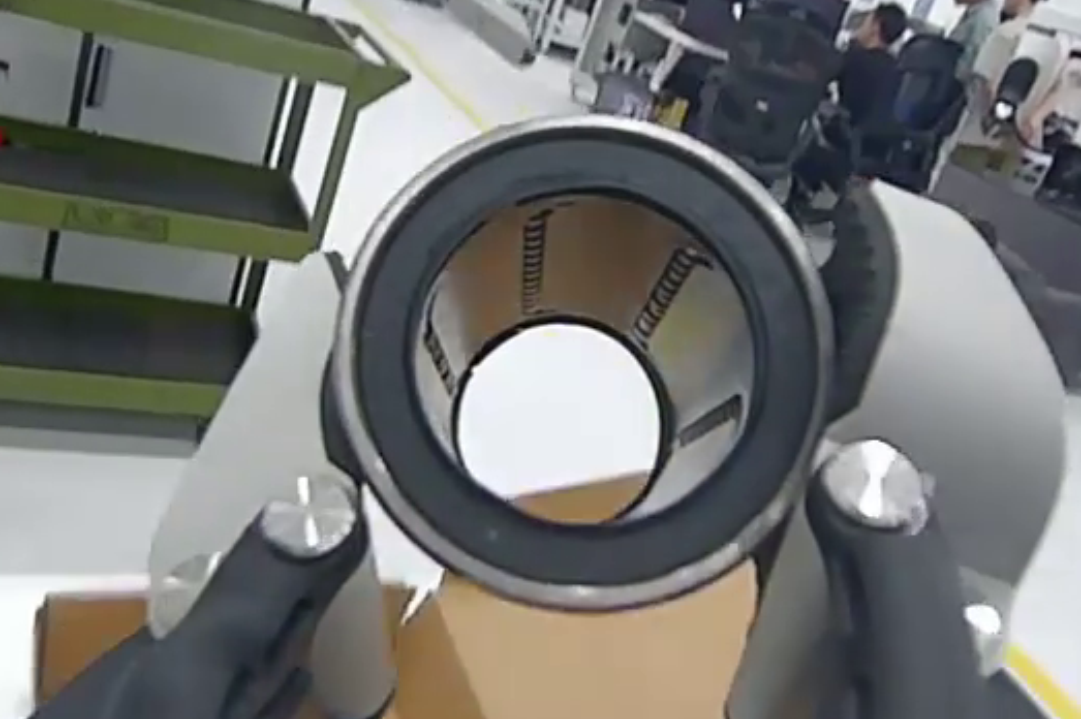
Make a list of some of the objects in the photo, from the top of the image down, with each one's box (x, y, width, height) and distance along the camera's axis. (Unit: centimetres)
1. black office chair: [688, 6, 149, 180]; 371.9 cm
2. black office chair: [858, 33, 107, 159]; 382.7 cm

